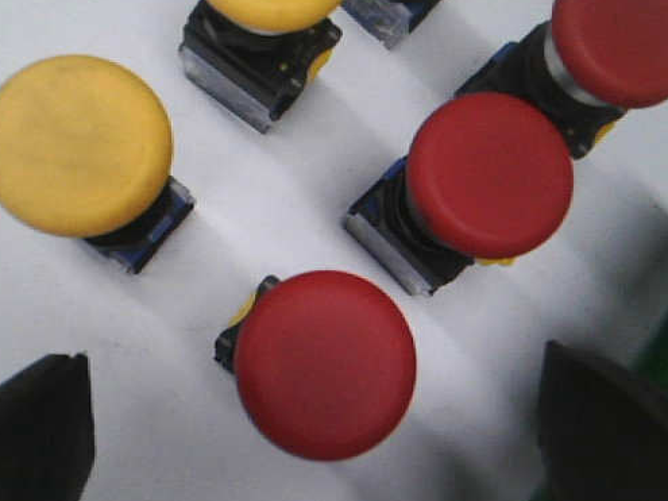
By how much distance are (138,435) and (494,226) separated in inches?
4.78

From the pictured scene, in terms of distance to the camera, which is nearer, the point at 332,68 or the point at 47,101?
the point at 47,101

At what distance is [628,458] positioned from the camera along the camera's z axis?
84mm

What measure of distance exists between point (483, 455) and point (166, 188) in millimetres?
131

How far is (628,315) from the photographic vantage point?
23.2cm

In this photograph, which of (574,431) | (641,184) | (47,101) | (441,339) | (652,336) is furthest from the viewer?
(641,184)

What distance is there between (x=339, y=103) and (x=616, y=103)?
91 millimetres

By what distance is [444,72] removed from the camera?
0.761ft

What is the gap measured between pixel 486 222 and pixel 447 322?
3.14 inches

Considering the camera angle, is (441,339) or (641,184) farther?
(641,184)

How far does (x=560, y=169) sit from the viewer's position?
151 mm

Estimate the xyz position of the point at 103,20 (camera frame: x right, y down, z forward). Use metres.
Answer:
(-0.074, -0.074, 0.212)

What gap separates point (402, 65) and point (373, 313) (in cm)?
12.0

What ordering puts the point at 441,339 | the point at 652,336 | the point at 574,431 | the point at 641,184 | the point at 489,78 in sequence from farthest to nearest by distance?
the point at 641,184 → the point at 441,339 → the point at 489,78 → the point at 652,336 → the point at 574,431

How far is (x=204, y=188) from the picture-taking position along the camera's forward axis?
21.0cm

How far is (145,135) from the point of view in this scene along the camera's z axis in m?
0.14

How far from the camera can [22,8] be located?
8.17 inches

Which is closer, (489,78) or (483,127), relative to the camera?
(483,127)

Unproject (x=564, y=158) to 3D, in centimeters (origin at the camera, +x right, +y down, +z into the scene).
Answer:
(5.2, -2.1, 15.2)

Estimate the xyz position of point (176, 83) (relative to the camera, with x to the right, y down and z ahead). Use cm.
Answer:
(-5.1, -5.4, 21.3)

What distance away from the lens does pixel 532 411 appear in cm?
22.1

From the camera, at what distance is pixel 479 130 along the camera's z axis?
0.489 feet

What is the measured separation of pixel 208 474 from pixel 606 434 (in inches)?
5.45
